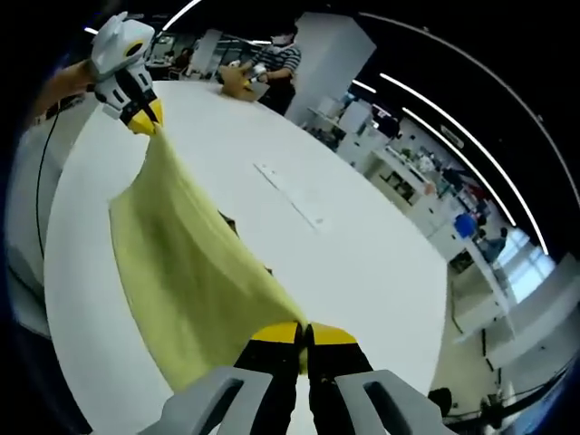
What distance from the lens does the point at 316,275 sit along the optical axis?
0.328 m

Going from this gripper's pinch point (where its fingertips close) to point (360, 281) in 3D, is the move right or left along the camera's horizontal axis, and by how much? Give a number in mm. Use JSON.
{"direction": "right", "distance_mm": 109}

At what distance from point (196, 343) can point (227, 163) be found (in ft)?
1.362

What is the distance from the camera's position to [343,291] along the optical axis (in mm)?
327

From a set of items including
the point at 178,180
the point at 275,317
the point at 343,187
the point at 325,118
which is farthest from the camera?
the point at 325,118

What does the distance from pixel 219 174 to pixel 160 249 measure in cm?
25.0

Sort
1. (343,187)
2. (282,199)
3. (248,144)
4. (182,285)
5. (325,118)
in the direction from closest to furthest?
(182,285)
(282,199)
(248,144)
(343,187)
(325,118)

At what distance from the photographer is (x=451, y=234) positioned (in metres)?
1.625

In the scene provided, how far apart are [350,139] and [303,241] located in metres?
2.123

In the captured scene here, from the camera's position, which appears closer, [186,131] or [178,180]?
[178,180]

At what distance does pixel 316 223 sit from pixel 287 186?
5.31 inches

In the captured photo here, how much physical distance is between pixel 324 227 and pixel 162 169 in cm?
35.2

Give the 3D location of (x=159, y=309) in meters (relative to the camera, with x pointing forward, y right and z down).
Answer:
(0.167, -0.165, 0.092)

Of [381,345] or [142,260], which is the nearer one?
[142,260]

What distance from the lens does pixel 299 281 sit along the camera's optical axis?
30.3 centimetres

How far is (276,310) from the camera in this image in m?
0.118

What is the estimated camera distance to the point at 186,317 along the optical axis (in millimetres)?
172

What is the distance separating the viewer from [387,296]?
0.362 meters

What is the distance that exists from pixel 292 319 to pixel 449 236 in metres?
2.251

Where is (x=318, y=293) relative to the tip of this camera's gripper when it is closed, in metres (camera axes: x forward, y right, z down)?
(0.175, 0.019, 0.046)

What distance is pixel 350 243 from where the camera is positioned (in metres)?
0.442

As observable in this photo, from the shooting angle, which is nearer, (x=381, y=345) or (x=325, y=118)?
(x=381, y=345)

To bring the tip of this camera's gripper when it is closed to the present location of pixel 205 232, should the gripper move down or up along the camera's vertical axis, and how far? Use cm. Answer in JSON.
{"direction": "up", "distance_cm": 5.4}

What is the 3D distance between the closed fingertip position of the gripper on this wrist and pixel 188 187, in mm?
151

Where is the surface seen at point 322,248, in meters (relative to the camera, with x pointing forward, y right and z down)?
(0.385, 0.045, 0.036)

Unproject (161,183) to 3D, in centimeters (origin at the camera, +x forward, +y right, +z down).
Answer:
(17.5, -15.9, -5.5)

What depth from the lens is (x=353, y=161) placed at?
2.127m
